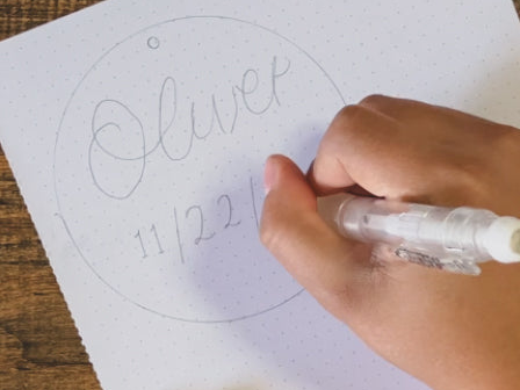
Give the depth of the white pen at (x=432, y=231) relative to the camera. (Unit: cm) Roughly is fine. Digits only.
43
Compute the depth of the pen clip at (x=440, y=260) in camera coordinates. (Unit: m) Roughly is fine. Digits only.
0.44
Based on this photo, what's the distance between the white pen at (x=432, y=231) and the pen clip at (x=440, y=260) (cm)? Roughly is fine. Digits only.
1
